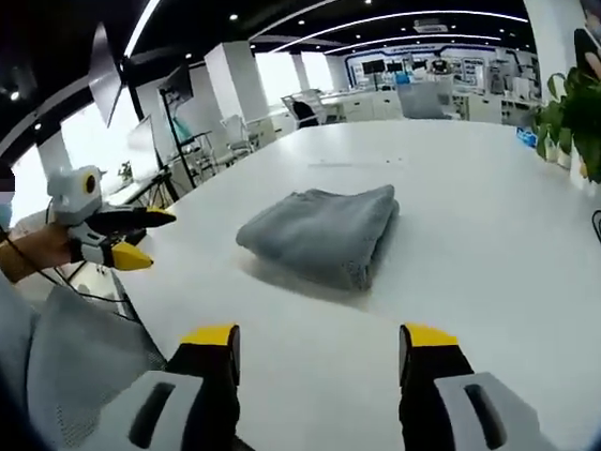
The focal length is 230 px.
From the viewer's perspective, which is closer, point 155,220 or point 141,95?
point 155,220

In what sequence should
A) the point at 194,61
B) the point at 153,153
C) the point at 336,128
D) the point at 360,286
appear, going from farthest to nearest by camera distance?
the point at 194,61, the point at 336,128, the point at 153,153, the point at 360,286

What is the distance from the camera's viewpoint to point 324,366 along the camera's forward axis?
17.8 cm

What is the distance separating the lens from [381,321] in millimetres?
199

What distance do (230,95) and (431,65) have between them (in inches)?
189.68

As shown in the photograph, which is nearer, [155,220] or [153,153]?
[155,220]

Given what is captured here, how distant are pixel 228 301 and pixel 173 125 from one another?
193.4 centimetres

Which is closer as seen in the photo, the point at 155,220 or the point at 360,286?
the point at 360,286

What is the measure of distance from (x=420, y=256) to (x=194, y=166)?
2.466 meters

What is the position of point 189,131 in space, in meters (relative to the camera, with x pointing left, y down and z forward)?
(1.007, -0.839, 1.730)

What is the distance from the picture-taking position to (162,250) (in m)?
0.465

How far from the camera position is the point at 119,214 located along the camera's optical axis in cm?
24.2

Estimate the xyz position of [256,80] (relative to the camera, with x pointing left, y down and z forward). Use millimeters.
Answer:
(953, -3000, 3963)

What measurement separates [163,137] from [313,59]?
482.6cm

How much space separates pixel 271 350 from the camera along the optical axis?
206 millimetres

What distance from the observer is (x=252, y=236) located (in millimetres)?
307

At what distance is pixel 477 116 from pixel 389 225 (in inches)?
99.30

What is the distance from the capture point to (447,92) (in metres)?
1.706

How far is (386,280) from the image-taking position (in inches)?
9.42

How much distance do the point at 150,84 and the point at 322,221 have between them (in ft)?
17.540

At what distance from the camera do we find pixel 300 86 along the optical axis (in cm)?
562.7

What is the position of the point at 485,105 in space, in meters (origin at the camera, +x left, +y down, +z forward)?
(-1.939, -1.293, 1.536)

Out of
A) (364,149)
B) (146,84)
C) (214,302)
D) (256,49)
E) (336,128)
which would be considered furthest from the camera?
(256,49)
